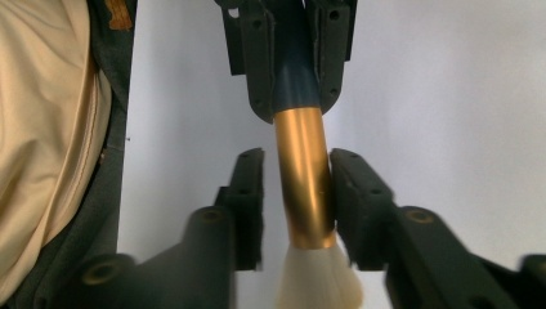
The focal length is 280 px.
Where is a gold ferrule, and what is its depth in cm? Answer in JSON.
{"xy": [298, 121], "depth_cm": 9.2}
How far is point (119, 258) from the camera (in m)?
0.06
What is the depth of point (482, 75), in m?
0.17
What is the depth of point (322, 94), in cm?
10.6
